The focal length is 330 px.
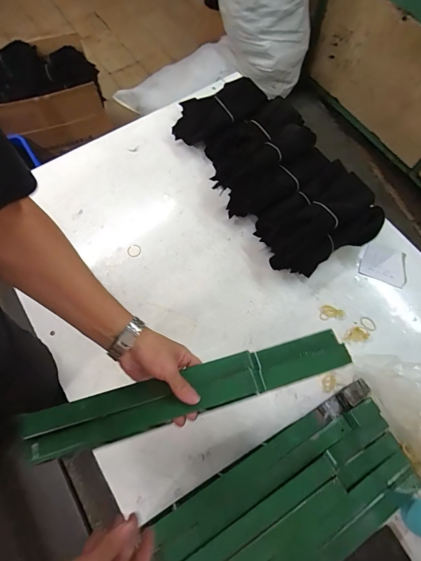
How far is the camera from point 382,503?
565mm

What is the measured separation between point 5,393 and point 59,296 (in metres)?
0.21

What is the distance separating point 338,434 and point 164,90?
167.3 centimetres

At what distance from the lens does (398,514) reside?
58.1cm

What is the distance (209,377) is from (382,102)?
158.3cm

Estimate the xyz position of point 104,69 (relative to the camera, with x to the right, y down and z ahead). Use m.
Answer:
(-0.700, -1.389, 2.182)

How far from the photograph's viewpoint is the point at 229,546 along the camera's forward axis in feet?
1.64

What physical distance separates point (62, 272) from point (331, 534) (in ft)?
1.87

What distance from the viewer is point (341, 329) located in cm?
70.9

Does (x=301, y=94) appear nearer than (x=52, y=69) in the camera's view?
No

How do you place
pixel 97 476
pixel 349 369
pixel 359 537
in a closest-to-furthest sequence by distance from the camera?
pixel 359 537 < pixel 349 369 < pixel 97 476

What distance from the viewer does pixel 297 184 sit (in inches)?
30.10

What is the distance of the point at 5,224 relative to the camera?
1.216ft

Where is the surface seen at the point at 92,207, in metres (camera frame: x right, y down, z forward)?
(-0.303, -0.187, 0.849)

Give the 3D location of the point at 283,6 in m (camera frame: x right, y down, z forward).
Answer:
(0.291, -1.096, 1.325)

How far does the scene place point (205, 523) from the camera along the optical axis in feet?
1.70

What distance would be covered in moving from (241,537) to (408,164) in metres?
1.65

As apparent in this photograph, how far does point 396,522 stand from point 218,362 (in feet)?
1.44

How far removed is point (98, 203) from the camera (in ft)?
2.81

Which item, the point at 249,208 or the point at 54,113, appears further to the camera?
the point at 54,113

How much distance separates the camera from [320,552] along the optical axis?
51.5 centimetres

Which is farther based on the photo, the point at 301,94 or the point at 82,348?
the point at 301,94

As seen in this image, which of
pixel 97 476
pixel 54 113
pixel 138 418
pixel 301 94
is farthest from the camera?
pixel 301 94
